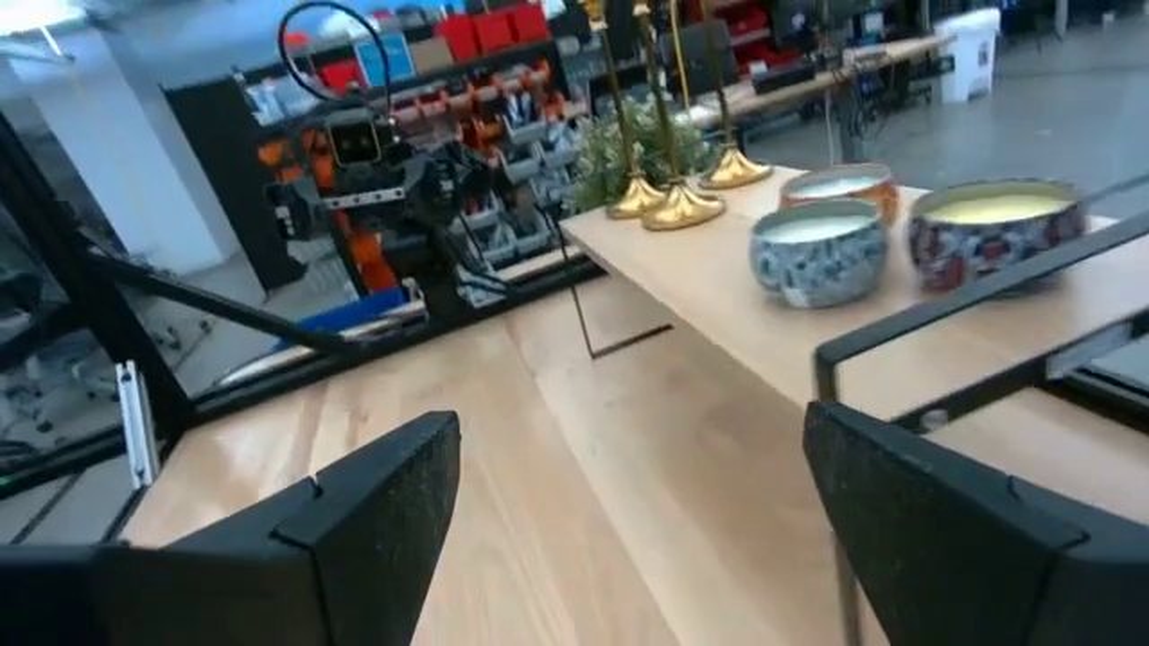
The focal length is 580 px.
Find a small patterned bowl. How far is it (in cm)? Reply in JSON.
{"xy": [819, 239], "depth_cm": 25.2}
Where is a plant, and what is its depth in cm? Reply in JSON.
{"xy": [600, 187], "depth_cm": 66.9}
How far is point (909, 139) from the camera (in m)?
4.057
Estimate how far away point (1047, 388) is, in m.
0.388
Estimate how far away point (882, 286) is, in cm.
27.4
